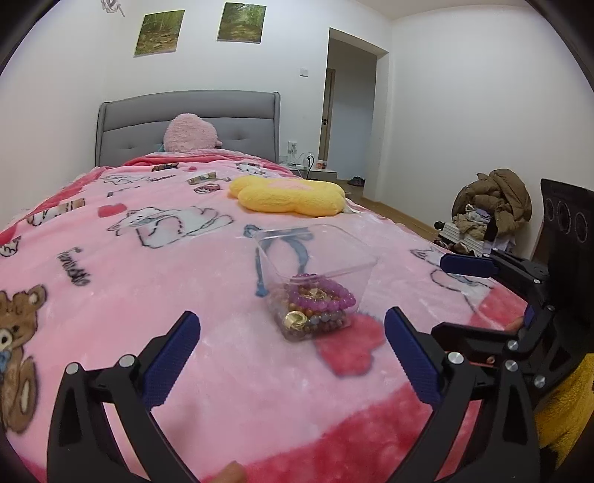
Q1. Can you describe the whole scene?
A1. A bedroom with white walls has a bed with a grey headboard, covered by a pink blanket printed with cartoon animals. A clear plastic container holding beaded jewellery sits on the bed, with a yellow cushion and a fluffy pink pillow further back. Black gripper jaws with dark blue pads reach in from the front, and a pile of clothes stands near the right wall.

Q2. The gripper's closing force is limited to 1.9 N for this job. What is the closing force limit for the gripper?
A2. 1.9 N

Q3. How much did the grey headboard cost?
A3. The photo can't show what the headboard cost, so I can't tell.

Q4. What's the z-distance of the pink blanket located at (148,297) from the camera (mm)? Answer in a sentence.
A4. From where the picture was taken, the pink blanket located at (148,297) is about 203 millimeters away.

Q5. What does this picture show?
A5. It shows robotic-style grippers over a bed with a pink cartoon blanket, where a clear container of beaded jewellery is sitting.

